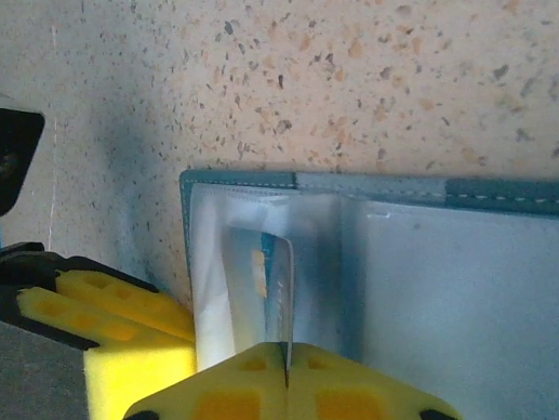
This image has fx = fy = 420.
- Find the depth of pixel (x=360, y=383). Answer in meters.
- About 0.071m
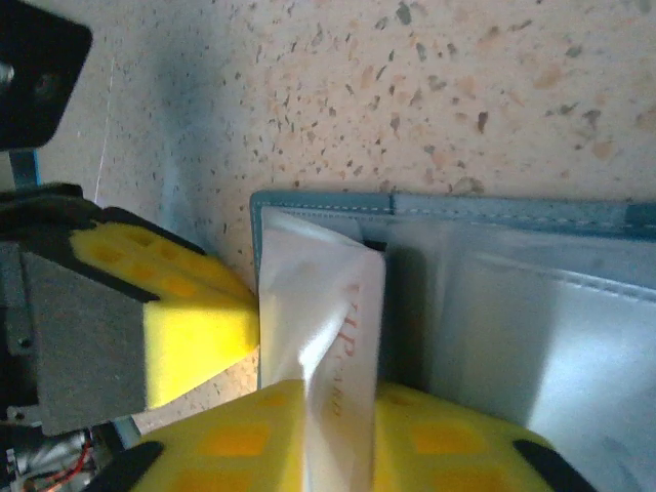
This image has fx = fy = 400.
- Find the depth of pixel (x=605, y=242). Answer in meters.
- About 0.061m
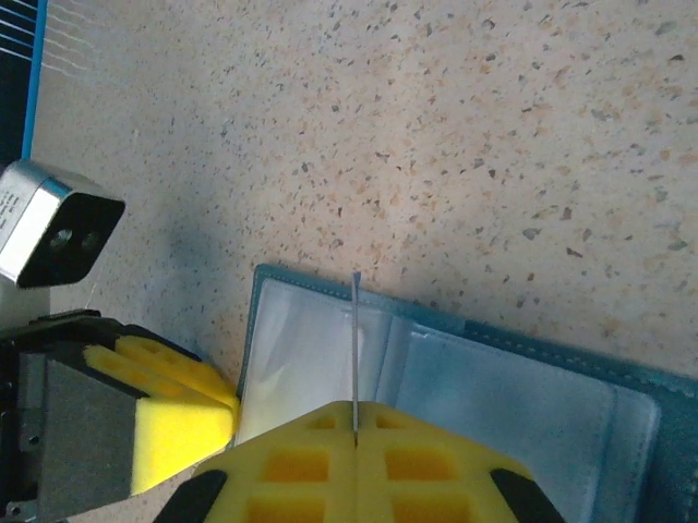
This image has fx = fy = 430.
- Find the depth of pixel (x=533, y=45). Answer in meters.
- About 0.117m
